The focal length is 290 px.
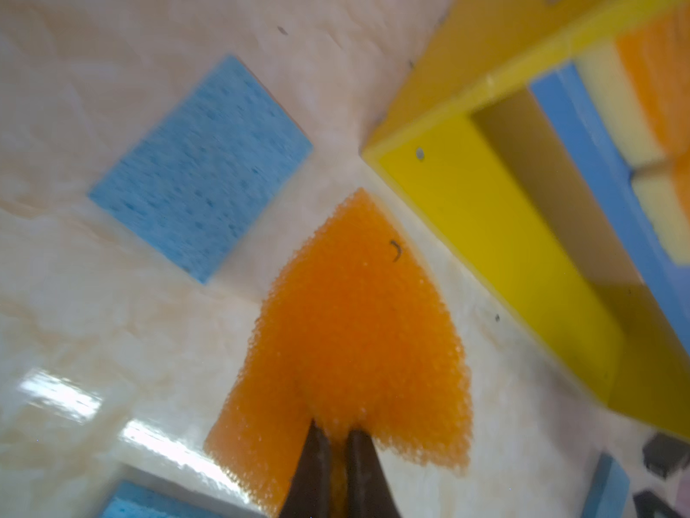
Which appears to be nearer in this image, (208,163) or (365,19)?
(208,163)

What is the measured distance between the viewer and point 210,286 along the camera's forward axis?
0.191 meters

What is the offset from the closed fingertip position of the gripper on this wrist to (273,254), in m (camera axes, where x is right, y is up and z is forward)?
(-0.050, 0.054, 0.117)

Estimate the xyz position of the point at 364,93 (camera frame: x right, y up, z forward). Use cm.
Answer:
(1.6, 13.2, 24.7)

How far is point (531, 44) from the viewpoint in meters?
0.125

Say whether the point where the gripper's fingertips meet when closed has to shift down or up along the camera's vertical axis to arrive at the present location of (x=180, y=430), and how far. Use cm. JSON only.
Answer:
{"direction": "down", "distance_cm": 5.3}

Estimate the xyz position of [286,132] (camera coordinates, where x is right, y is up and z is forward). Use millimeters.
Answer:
(-41, 82, 200)

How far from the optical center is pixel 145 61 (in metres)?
0.173

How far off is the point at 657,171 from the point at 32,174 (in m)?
0.319

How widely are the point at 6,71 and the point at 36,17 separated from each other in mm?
33

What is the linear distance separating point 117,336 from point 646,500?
1.470ft

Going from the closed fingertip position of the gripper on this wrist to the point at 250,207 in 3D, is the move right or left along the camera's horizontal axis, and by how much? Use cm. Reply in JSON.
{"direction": "left", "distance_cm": 5.9}

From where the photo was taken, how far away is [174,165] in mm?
169

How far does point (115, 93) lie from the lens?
166 mm

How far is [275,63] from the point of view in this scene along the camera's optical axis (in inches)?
8.31

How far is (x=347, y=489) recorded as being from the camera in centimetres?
6.8

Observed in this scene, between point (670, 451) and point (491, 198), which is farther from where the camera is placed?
point (670, 451)

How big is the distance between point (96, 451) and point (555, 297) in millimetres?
454

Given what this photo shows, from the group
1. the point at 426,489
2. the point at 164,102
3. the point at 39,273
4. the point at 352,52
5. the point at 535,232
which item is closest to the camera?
the point at 39,273

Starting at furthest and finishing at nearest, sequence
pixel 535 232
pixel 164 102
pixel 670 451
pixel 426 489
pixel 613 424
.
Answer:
1. pixel 670 451
2. pixel 613 424
3. pixel 535 232
4. pixel 426 489
5. pixel 164 102

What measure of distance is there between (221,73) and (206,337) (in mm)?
160

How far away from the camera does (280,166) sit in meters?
0.199

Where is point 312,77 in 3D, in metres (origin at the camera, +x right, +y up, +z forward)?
(-0.026, 0.132, 0.225)

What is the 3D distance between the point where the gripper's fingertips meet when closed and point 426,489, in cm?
26.0

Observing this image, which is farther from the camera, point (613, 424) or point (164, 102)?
point (613, 424)

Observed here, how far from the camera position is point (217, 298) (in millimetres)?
194

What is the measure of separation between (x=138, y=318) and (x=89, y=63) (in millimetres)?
141
